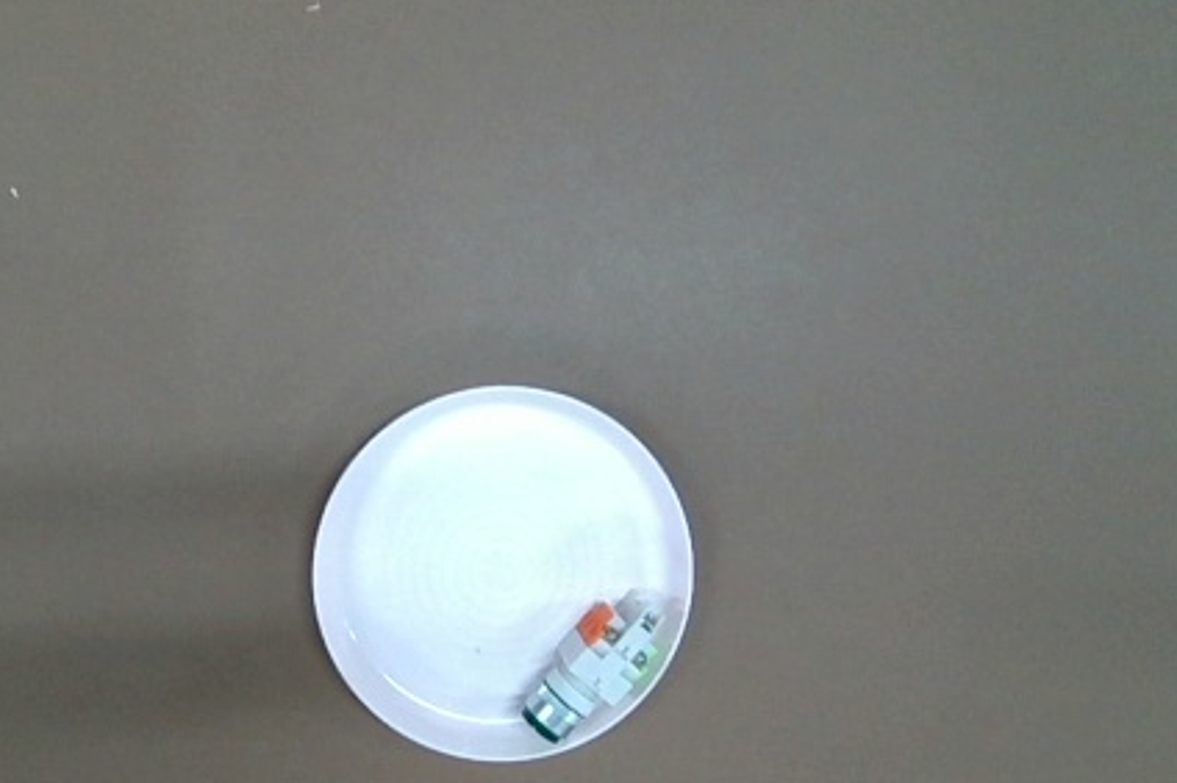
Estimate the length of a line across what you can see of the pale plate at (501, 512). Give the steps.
True size: about 18.4 cm
Edges: (315, 573), (692, 573)
Size in pixels = 692 - 315 = 377 px
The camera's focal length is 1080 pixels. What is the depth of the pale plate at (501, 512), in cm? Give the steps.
Depth = focal length * true size / size in pixels = 1080 * 18.4 / 377 = 52.7 cm
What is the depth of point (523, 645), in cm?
53.8
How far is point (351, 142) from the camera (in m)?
0.51
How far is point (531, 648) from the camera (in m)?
0.54
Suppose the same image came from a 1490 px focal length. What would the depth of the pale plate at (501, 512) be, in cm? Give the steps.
Depth = focal length * true size / size in pixels = 1490 * 18.4 / 377 = 72.7 cm
